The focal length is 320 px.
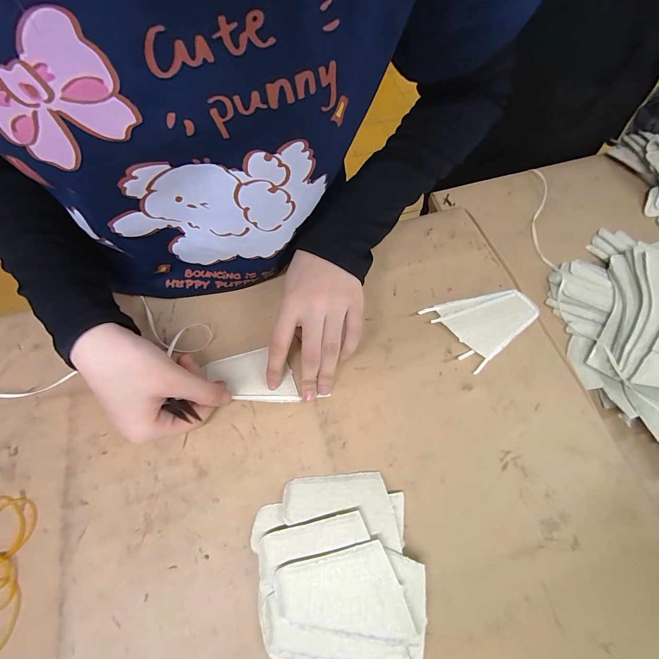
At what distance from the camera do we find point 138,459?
0.27 metres

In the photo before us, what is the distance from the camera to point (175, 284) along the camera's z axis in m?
0.32

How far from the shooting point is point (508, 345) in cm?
32.1

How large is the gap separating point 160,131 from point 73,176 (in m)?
0.06

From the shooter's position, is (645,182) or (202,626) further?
(645,182)

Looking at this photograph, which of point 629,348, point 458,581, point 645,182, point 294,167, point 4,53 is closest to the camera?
point 4,53

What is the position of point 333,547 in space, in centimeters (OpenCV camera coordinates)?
(0.2, 15.6, 23.3)

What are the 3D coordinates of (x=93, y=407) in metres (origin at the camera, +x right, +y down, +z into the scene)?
(-0.216, 0.071, 0.286)

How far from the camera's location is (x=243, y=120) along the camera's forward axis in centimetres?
18.7

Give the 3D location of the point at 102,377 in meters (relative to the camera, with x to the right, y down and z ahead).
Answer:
(-0.163, 0.034, 0.225)

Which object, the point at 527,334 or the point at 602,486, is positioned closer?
the point at 602,486

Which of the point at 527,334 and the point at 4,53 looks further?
the point at 527,334

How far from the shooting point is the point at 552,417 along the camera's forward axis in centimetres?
29.5

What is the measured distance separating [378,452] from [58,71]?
1.036 ft

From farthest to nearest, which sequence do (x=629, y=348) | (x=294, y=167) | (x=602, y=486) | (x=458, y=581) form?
(x=629, y=348) > (x=602, y=486) > (x=458, y=581) > (x=294, y=167)

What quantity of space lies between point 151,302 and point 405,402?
0.905 feet

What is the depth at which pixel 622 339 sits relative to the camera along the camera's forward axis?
33.6 centimetres

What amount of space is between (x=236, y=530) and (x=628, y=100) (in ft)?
2.20

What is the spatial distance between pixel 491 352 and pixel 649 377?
0.461 feet

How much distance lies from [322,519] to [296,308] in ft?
0.54

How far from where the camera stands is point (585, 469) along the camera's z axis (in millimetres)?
278

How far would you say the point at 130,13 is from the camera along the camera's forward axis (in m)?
0.15

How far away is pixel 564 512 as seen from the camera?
26.4 centimetres
